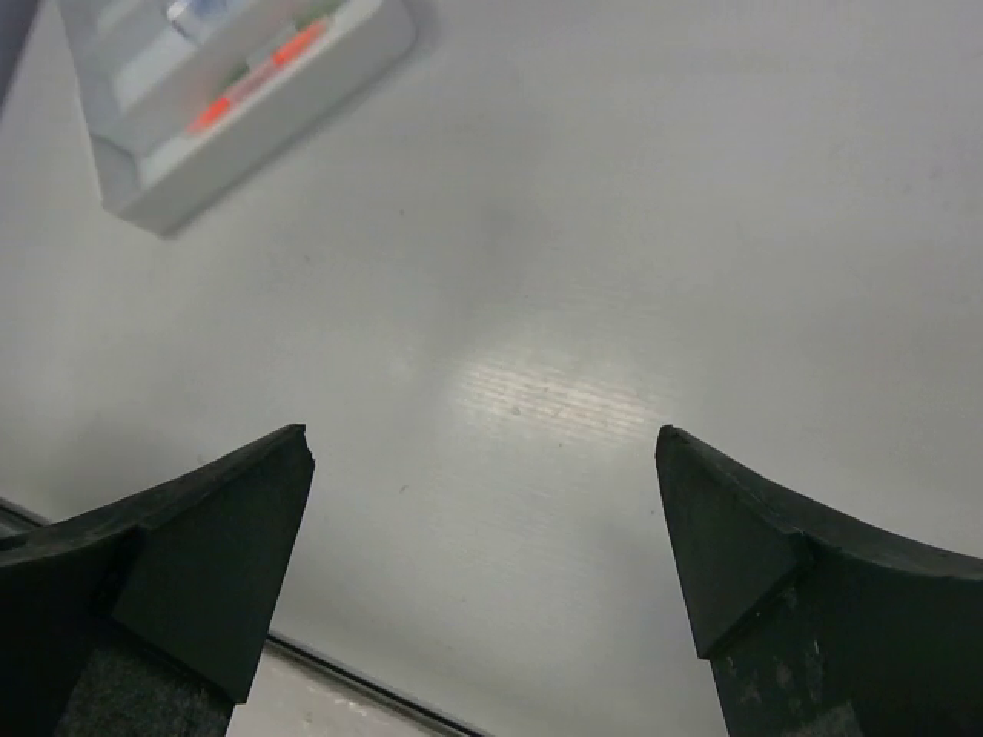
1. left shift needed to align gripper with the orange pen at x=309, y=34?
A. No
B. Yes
B
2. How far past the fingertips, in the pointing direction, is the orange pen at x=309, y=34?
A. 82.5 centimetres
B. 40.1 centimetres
B
